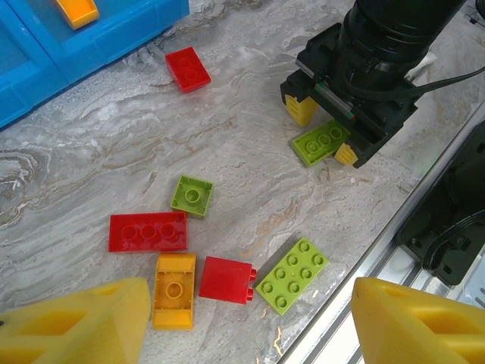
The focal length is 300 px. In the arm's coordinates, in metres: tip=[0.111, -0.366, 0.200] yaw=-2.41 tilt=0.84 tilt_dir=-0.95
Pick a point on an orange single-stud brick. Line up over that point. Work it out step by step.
Orange single-stud brick: at (174, 290)
Spot straight below the gripper: (227, 298)
Error right in the picture ≈ -0.044 m
Error up in the picture ≈ 0.007 m
Picture right, in the arm's axes = (cos(yaw), sin(yaw)) = (cos(-2.41), sin(-2.41)) = (-0.744, -0.668)
Picture up, in the arm's axes = (-sin(yaw), cos(yaw)) = (0.668, -0.744)
Move = error right · picture right + error up · picture up = -0.044 · (-0.744, -0.668) + 0.007 · (0.668, -0.744) = (0.037, 0.024) m
Goal = tip + move = (0.111, -0.366) + (0.037, 0.024) = (0.148, -0.342) m
Length of the move = √(0.037² + 0.024²) = 0.044 m
Lined up before the move (within 0.02 m)? 0.044 ≥ 0.02, so no
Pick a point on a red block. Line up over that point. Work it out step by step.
Red block: at (226, 279)
Spot straight below the gripper: (227, 298)
Error right in the picture ≈ -0.002 m
Error up in the picture ≈ 0.015 m
Picture right, in the arm's axes = (cos(yaw), sin(yaw)) = (cos(-2.41), sin(-2.41)) = (-0.744, -0.668)
Picture up, in the arm's axes = (-sin(yaw), cos(yaw)) = (0.668, -0.744)
Move = error right · picture right + error up · picture up = -0.002 · (-0.744, -0.668) + 0.015 · (0.668, -0.744) = (0.012, -0.010) m
Goal = tip + move = (0.111, -0.366) + (0.012, -0.010) = (0.123, -0.376) m
Length of the move = √(0.012² + (-0.010)²) = 0.016 m
Lined up before the move (within 0.02 m)? 0.016 < 0.02, so yes
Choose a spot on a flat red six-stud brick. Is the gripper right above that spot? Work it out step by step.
Flat red six-stud brick: at (148, 231)
Spot straight below the gripper: (227, 298)
Error right in the picture ≈ -0.069 m
Error up in the picture ≈ 0.053 m
Picture right, in the arm's axes = (cos(yaw), sin(yaw)) = (cos(-2.41), sin(-2.41)) = (-0.744, -0.668)
Picture up, in the arm's axes = (-sin(yaw), cos(yaw)) = (0.668, -0.744)
Move = error right · picture right + error up · picture up = -0.069 · (-0.744, -0.668) + 0.053 · (0.668, -0.744) = (0.087, 0.007) m
Goal = tip + move = (0.111, -0.366) + (0.087, 0.007) = (0.198, -0.359) m
Length of the move = √(0.087² + 0.007²) = 0.087 m
Lined up (within 0.02 m)? 0.087 ≥ 0.02, so no
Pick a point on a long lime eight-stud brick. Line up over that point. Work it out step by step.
Long lime eight-stud brick: at (292, 274)
Spot straight below the gripper: (227, 298)
Error right in the picture ≈ 0.054 m
Error up in the picture ≈ 0.020 m
Picture right, in the arm's axes = (cos(yaw), sin(yaw)) = (cos(-2.41), sin(-2.41)) = (-0.744, -0.668)
Picture up, in the arm's axes = (-sin(yaw), cos(yaw)) = (0.668, -0.744)
Move = error right · picture right + error up · picture up = 0.054 · (-0.744, -0.668) + 0.020 · (0.668, -0.744) = (-0.027, -0.051) m
Goal = tip + move = (0.111, -0.366) + (-0.027, -0.051) = (0.084, -0.417) m
Length of the move = √((-0.027)² + (-0.051)²) = 0.058 m
Lined up before the move (within 0.02 m)? 0.058 ≥ 0.02, so no
